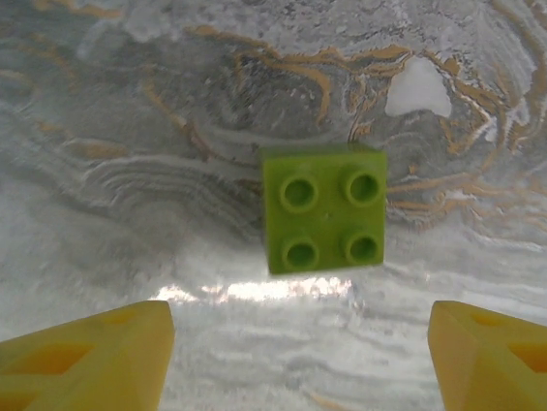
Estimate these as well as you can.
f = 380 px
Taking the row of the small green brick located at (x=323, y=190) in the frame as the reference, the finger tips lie below it.
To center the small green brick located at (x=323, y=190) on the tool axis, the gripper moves 0.2 inches to the right and 1.1 inches up.
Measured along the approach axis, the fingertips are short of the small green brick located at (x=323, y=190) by 0.6 inches.
